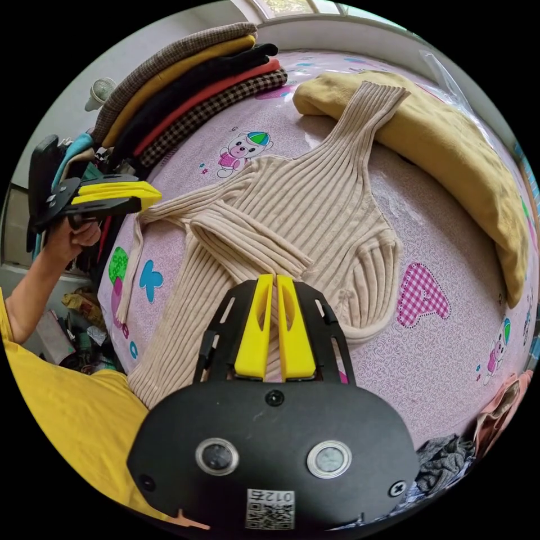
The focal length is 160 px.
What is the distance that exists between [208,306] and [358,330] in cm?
19.4

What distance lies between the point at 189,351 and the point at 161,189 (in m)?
0.390

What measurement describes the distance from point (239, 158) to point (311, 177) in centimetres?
16.1

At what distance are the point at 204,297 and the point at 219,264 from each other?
5.5cm

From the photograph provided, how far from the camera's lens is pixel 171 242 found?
0.274 meters

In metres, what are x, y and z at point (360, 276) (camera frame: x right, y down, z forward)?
(0.103, 0.002, 0.166)

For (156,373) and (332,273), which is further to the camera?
(156,373)

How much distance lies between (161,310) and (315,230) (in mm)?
309

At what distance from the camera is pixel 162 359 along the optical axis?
0.233 m

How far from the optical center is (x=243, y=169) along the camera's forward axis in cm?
22.7

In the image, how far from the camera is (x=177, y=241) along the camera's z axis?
0.269 meters

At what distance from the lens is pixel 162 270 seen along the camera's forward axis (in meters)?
0.273

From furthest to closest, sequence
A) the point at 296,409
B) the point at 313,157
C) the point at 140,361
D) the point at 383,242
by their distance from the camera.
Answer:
the point at 140,361 → the point at 313,157 → the point at 383,242 → the point at 296,409

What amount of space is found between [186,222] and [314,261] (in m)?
0.226

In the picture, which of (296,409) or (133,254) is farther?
(133,254)

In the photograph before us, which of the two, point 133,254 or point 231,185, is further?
point 133,254

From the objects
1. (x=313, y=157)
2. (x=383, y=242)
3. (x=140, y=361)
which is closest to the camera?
(x=383, y=242)

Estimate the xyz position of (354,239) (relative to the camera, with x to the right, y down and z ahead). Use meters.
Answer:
(0.100, -0.043, 0.172)

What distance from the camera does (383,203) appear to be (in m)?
0.175

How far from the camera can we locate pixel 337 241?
0.178 meters

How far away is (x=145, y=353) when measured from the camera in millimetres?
251

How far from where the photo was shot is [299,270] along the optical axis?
0.165 m

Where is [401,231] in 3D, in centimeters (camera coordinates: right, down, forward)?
(17.6, -5.8, 16.4)
